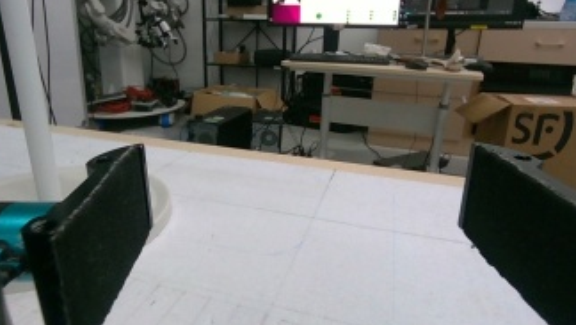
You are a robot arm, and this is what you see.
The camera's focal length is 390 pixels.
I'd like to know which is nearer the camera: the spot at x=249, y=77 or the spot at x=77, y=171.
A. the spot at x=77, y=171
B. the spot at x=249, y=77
A
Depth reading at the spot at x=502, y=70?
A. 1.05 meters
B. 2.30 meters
B
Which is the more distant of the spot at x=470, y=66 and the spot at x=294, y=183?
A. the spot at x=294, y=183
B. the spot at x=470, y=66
B
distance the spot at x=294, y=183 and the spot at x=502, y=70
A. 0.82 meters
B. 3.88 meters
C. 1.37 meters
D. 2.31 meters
D
